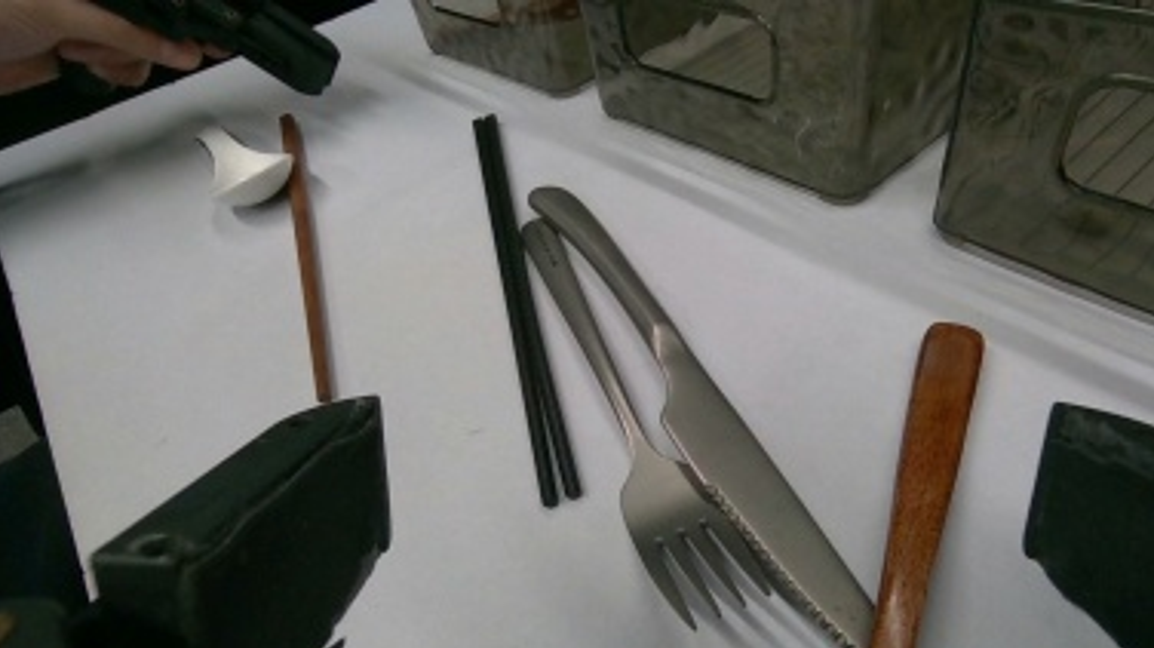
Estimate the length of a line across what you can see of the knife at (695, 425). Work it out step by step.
True size ≈ 1.9 cm
Edge pixels: (674, 441), (727, 403)
Size in pixels = sqrt((727 - 674)^2 + (441 - 403)^2) = 65 px
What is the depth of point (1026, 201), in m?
0.192
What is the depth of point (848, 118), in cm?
22.3
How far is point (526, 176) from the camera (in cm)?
30.3
